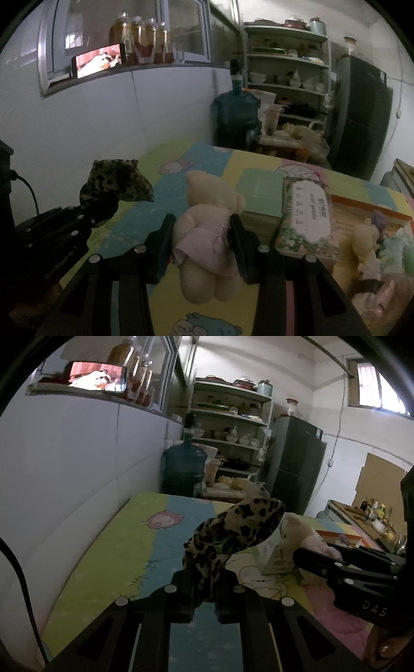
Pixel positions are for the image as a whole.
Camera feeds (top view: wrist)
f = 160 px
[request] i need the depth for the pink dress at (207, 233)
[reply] About 9.7 centimetres from the camera.
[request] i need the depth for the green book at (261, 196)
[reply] About 18.4 centimetres from the camera.
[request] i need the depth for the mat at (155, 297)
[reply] About 14.7 centimetres from the camera.
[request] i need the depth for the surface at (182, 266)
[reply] About 8.8 centimetres from the camera.
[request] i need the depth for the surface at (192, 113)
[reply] About 67.8 centimetres from the camera.
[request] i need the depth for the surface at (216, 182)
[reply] About 12.5 centimetres from the camera.
